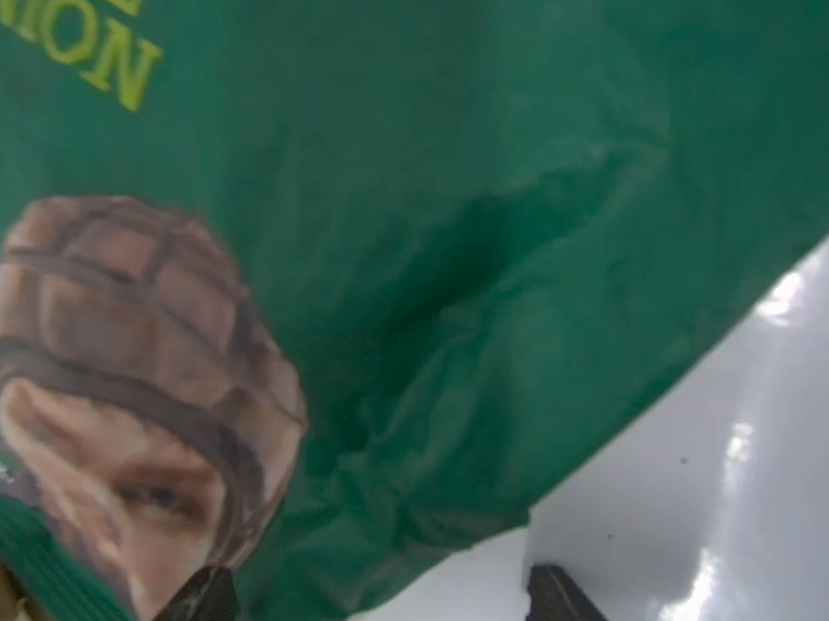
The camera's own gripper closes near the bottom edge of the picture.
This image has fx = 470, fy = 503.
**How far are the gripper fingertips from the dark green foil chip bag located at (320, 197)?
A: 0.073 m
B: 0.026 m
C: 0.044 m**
A

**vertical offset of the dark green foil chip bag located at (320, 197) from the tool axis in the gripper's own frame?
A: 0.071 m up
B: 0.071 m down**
A

